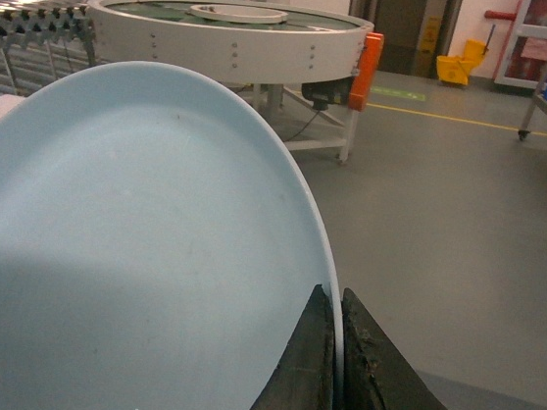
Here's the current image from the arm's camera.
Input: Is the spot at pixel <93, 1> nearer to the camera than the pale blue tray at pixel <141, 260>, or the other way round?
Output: the pale blue tray at pixel <141, 260>
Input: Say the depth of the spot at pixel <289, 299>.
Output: roughly 10.0 centimeters
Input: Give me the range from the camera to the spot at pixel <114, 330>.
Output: roughly 13.0 centimeters
